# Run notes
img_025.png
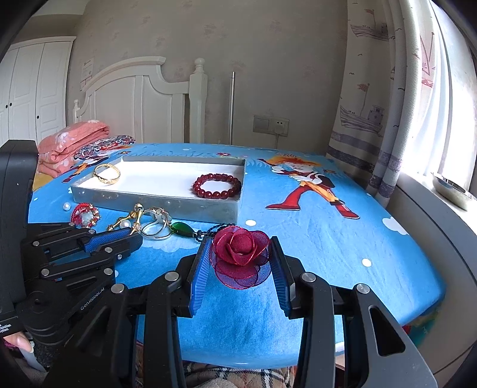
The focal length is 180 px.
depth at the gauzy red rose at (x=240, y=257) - 10.4 centimeters
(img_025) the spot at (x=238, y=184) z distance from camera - 29.3 centimeters
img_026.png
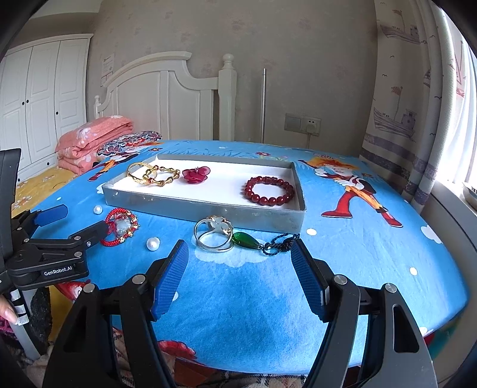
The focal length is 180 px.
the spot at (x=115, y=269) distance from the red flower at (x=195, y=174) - 19.8 centimeters
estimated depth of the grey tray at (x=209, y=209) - 20.2 centimeters
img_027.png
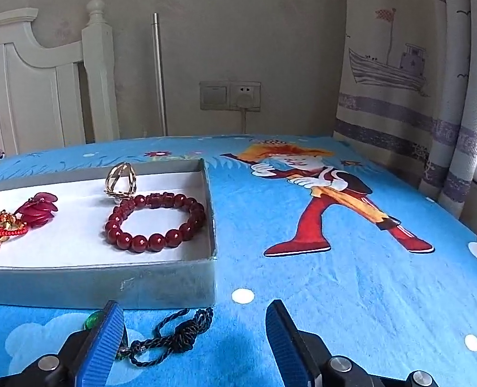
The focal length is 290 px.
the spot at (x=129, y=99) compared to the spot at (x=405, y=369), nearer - the spot at (x=405, y=369)
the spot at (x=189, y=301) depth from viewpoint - 14.1 centimeters
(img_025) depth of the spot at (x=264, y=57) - 70.6 centimeters
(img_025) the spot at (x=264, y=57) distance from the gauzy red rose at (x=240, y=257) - 94.0 centimeters
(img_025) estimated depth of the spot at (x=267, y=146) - 89.7 centimeters
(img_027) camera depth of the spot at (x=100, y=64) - 72.9 centimeters
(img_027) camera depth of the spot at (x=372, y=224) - 24.1 centimeters
